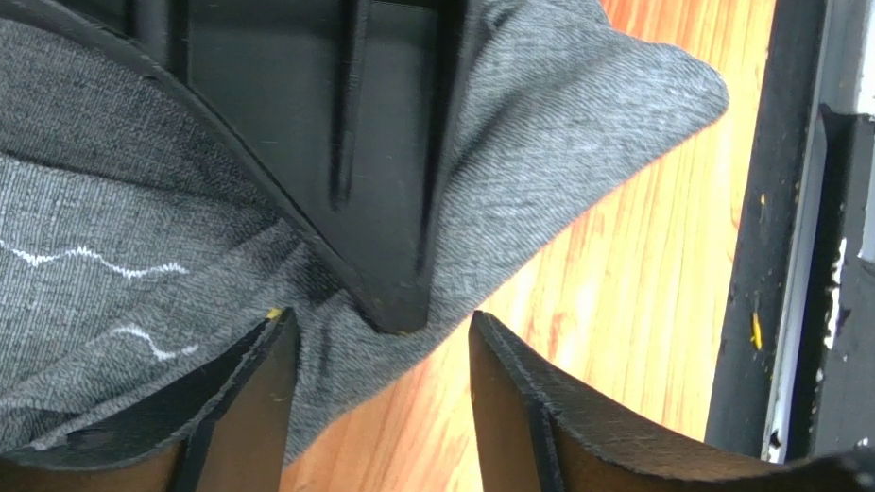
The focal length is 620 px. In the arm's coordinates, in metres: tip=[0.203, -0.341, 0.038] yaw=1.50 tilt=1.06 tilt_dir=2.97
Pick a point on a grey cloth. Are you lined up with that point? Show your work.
Grey cloth: at (35, 248)
Spot straight below the gripper: (383, 331)
Error right in the image ≈ -0.091 m
Error up in the image ≈ 0.022 m
Image right, in the arm's axes = (cos(yaw), sin(yaw)) = (cos(1.50), sin(1.50)) = (0.071, 0.997)
Image up, in the arm's axes = (-sin(yaw), cos(yaw)) = (-0.997, 0.071)
Move = error right · image right + error up · image up = -0.091 · (0.071, 0.997) + 0.022 · (-0.997, 0.071) = (-0.028, -0.089) m
New position = tip + move = (0.203, -0.341) + (-0.028, -0.089) = (0.175, -0.430) m
Length of the move = √((-0.028)² + (-0.089)²) = 0.093 m
Lined up (within 0.02 m)? 0.093 ≥ 0.02, so no
